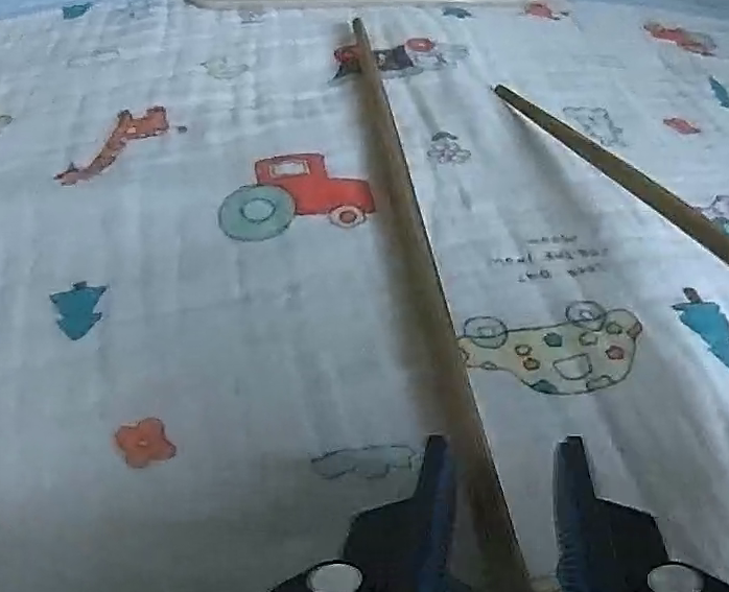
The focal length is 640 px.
Q: i need the depth for point (548,452)
Tell me briefly.
A: About 14.0 cm from the camera.
Q: What's the camera's distance to point (286,315)? Tell me briefly.
A: Point (286,315) sits about 16.0 cm away.
Q: Is it the case that point (16,503) lies farther from the camera than point (519,305)? True or false?
A: false
Q: Please report the distance between the lens and point (313,377). Tell me briefly.
A: About 14.9 cm from the camera.
Q: Find the distance between point (37,432) and the camera. Tell me briefly.
A: Roughly 13.4 cm.
Q: What's the distance from my viewpoint to point (489,191)? Tell me briefly.
A: Around 19.4 cm.
Q: Point (313,377) from point (519,305), distance? Tell me briefly.
A: Around 5.8 cm.
